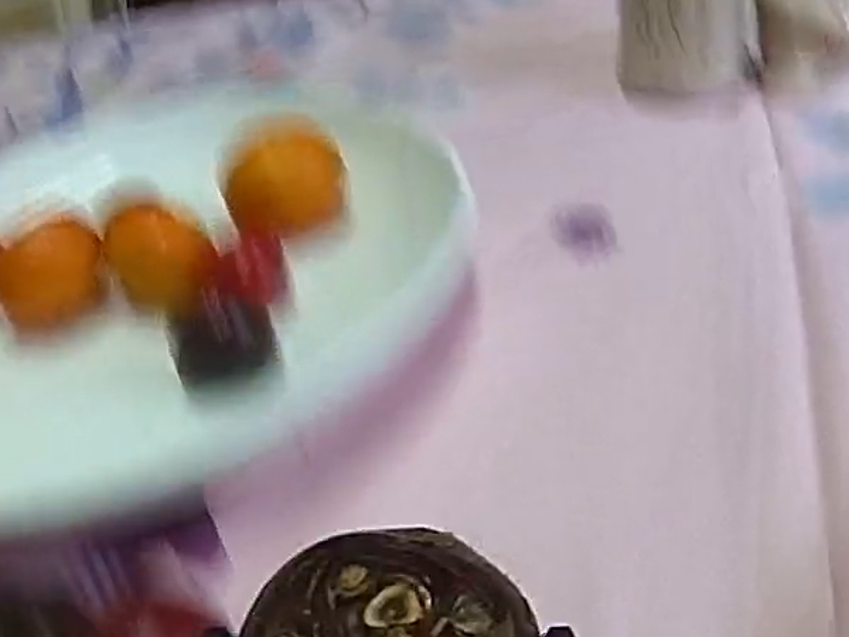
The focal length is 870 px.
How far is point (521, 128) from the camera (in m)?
0.391
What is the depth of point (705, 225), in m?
0.315
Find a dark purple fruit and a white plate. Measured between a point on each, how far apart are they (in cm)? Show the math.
Dark purple fruit: at (224, 337), depth ~ 25.4 cm
White plate: at (82, 426), depth ~ 26.8 cm
Gap across the image ~ 5.6 cm
Depth gap = 26.8 - 25.4 = 1.4 cm
Total distance = sqrt(gap across the image**2 + depth gap**2) = sqrt(5.6**2 + 1.4**2) = 5.8 cm
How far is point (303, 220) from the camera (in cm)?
31.2
